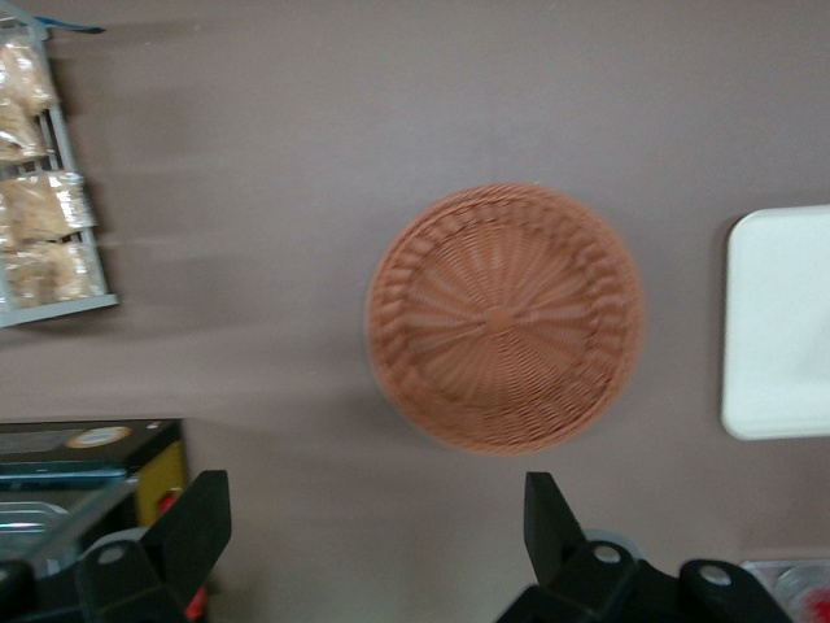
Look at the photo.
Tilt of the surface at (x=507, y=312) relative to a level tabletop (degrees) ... 1
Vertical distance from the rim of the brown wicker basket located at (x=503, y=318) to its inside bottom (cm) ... 4.7
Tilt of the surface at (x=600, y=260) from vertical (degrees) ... 27
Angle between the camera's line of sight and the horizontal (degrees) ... 81
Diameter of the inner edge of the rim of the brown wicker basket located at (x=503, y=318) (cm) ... 27.4
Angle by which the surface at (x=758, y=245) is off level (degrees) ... 1
